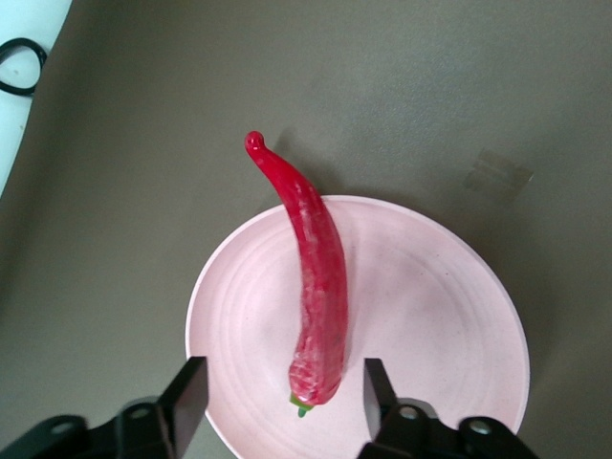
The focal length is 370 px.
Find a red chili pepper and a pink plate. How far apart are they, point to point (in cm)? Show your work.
Red chili pepper: at (316, 288), depth ≈ 21.3 cm
Pink plate: at (430, 316), depth ≈ 21.0 cm
Gap across the image ≈ 6.7 cm
Depth gap = 21.3 - 21.0 = 0.3 cm
Total distance = √(gap across the image² + depth gap²) = √(6.7² + 0.3²) = 6.7 cm
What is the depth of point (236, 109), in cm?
22.7
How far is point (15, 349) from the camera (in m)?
0.310
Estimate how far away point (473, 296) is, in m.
0.197
